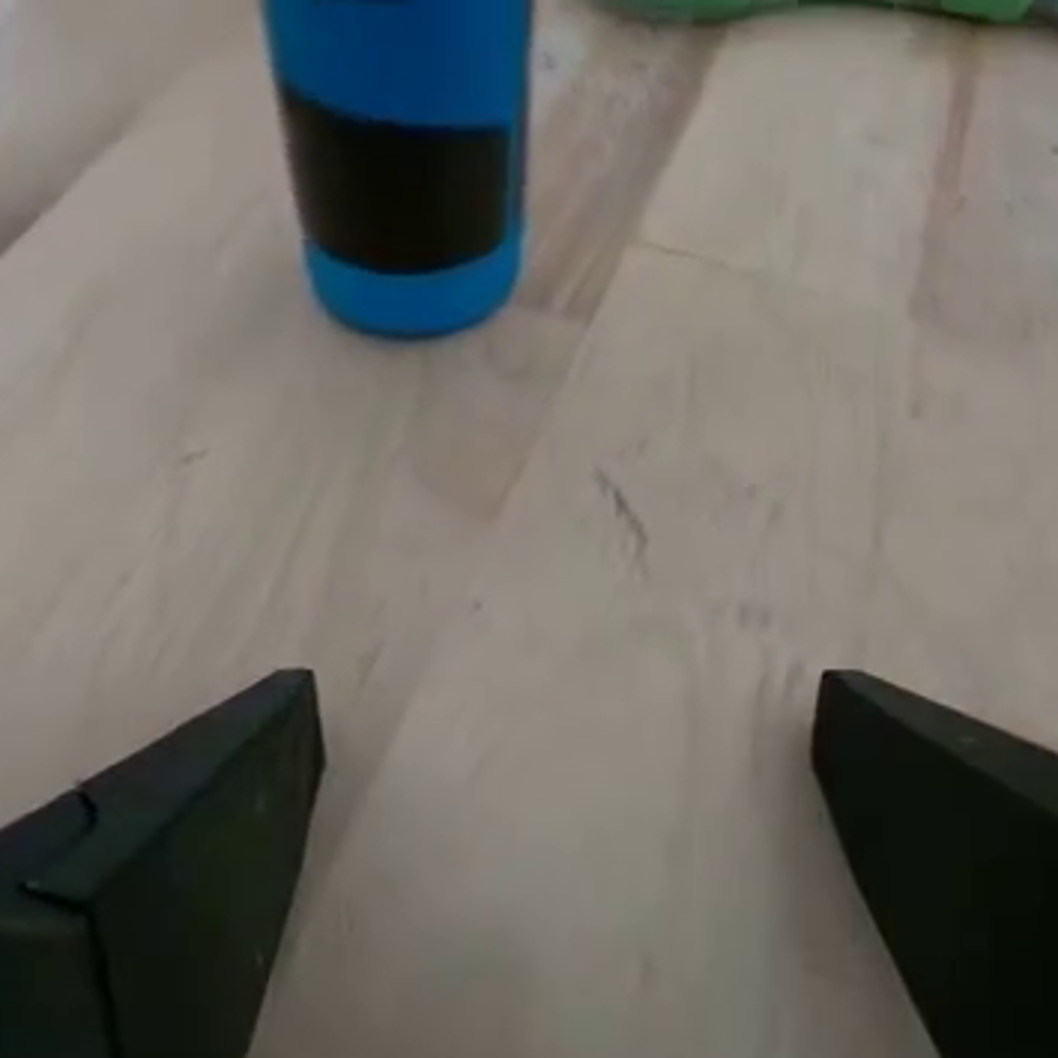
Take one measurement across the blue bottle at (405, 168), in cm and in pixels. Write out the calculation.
Actual span ≈ 3.1 cm
Endpoints: (291, 168), (524, 168)
Span in pixels = 524 − 291 = 233 px
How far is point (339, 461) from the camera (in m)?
0.134
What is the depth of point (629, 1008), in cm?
9.7
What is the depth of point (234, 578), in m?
0.124
